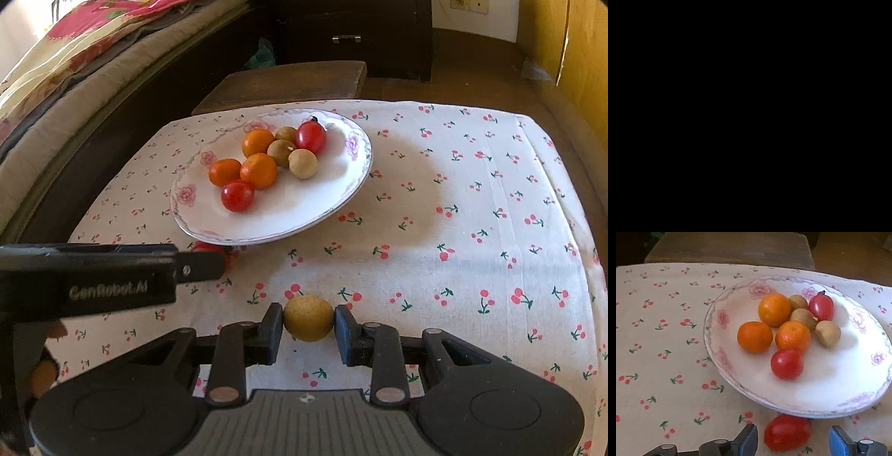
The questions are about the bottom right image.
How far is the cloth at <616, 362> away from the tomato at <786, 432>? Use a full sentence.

A string stretched from the cloth at <616, 362> to the tomato at <786, 432> would measure 176 millimetres.

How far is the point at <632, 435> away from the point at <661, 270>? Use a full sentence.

A string stretched from the point at <632, 435> to the point at <661, 270> would measure 247 millimetres.

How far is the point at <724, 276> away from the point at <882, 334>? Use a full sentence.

A string stretched from the point at <724, 276> to the point at <882, 334> would measure 221 millimetres.

